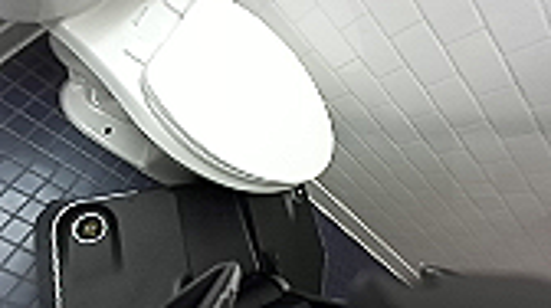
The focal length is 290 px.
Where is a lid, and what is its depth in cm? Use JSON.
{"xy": [237, 103], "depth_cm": 57.6}
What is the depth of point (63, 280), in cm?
49.4
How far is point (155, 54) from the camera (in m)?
0.502
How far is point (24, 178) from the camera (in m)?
0.719
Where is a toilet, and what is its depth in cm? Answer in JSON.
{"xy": [191, 93], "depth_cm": 51.6}
